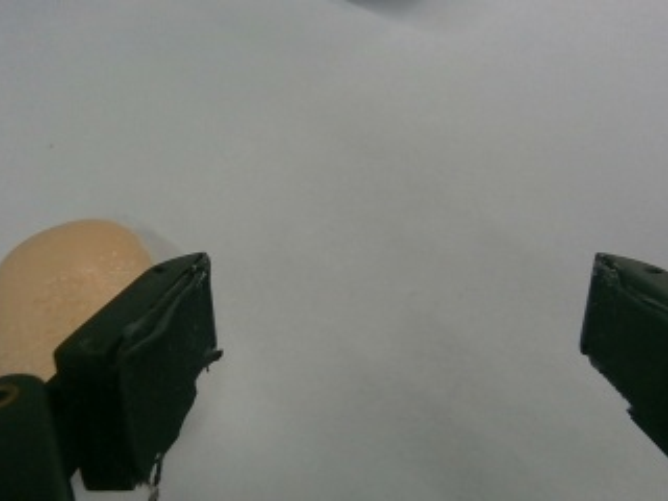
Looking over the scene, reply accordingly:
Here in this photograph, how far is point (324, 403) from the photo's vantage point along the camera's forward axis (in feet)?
0.534

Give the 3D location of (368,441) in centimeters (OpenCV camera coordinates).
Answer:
(1.2, 6.6, 15.6)

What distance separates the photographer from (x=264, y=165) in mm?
214

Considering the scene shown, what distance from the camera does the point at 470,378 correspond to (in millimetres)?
165

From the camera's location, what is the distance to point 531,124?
0.734ft

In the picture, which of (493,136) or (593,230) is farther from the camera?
(493,136)

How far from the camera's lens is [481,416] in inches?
6.26

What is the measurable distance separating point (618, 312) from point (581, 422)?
101 millimetres

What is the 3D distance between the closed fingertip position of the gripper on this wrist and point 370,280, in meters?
0.073

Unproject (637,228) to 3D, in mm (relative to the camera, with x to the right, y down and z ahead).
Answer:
(135, -10, 193)

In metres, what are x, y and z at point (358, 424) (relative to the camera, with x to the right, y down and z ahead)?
(0.009, 0.062, 0.159)

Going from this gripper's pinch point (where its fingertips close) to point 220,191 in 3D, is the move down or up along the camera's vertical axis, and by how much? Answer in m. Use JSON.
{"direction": "up", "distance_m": 0.036}

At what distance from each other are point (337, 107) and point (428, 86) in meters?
0.051

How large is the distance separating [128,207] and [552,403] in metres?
0.191

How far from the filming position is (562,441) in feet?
0.506

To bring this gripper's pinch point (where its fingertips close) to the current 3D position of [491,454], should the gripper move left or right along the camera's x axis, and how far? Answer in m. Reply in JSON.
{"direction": "right", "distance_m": 0.040}

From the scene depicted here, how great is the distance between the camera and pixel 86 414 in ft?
0.212

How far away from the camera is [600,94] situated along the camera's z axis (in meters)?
0.233

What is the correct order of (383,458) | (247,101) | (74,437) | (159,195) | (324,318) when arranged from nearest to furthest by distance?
(74,437)
(383,458)
(324,318)
(159,195)
(247,101)

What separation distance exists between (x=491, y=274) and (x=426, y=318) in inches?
1.35

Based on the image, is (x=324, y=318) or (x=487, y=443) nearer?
(x=487, y=443)

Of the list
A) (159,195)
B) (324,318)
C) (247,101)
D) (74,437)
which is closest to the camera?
(74,437)

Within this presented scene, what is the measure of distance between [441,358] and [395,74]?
154 millimetres

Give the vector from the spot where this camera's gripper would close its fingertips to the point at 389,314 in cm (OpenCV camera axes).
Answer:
(0.7, 1.7, 6.6)

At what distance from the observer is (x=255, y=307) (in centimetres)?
18.1

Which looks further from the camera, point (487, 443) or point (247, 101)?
point (247, 101)

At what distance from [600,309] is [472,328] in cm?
9.3
